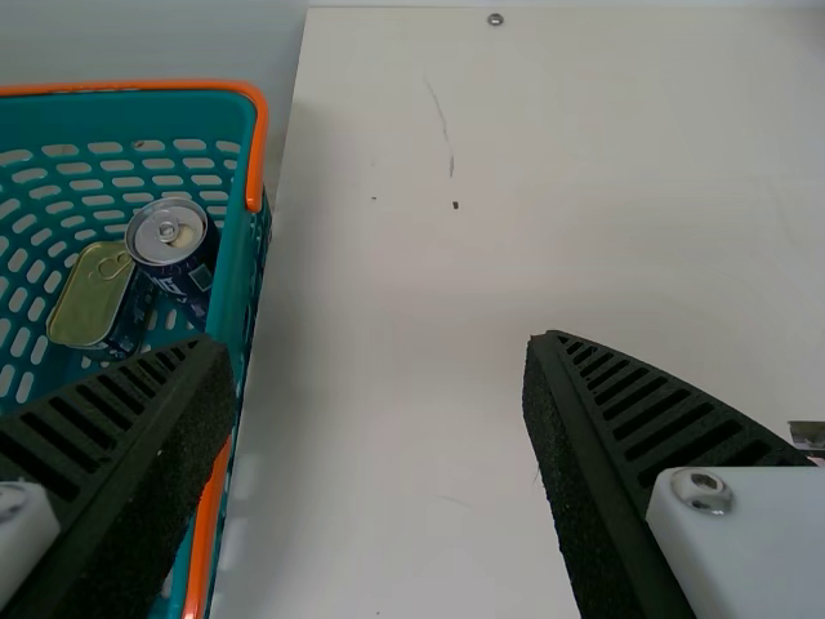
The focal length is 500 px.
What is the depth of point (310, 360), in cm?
30.6
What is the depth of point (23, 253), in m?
0.427
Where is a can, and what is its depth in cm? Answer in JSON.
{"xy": [173, 239], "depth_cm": 33.3}
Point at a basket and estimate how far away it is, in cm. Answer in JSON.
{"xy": [90, 151], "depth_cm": 39.8}
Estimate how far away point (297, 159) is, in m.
0.378
